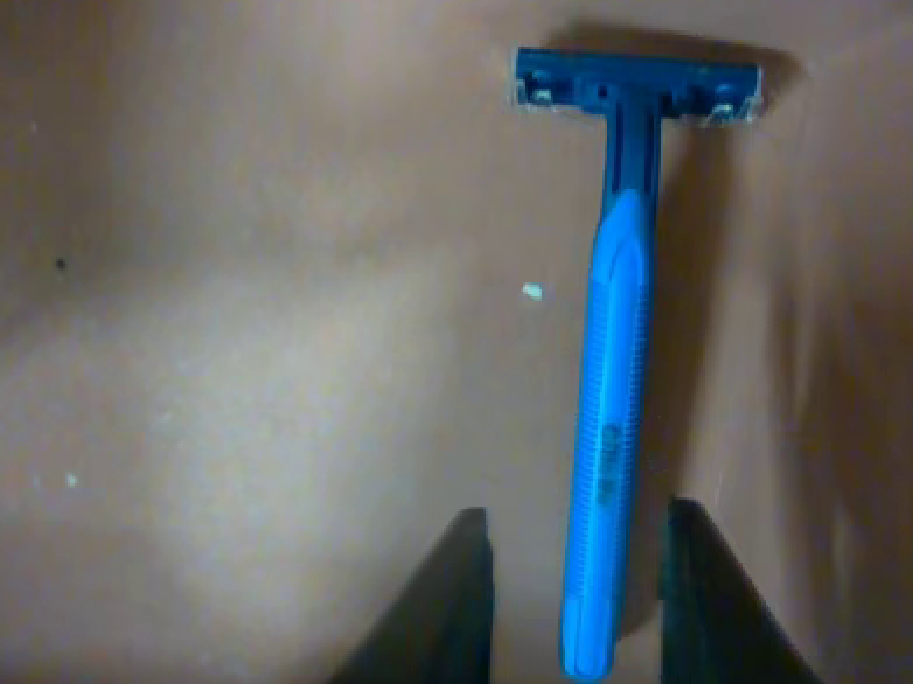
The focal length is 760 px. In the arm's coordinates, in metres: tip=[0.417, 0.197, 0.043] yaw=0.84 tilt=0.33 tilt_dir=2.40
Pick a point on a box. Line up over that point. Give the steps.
Box: pixel (199, 206)
Where the gripper would land: (548, 428)
Offset right in the image ≈ -0.066 m
Offset up in the image ≈ 0.042 m
Image right, in the arm's axes = (cos(yaw), sin(yaw)) = (cos(0.84), sin(0.84)) = (0.667, 0.745)
Image up, in the arm's axes = (-sin(yaw), cos(yaw)) = (-0.745, 0.667)
Move = offset right × image right + offset up × image up = -0.066 × (0.667, 0.745) + 0.042 × (-0.745, 0.667) = (-0.075, -0.021) m
Goal = tip + move = (0.417, 0.197) + (-0.075, -0.021) = (0.342, 0.176) m
Length of the move = √((-0.075)² + (-0.021)²) = 0.078 m
Lined up already (within 0.02 m)? 0.078 ≥ 0.02, so no
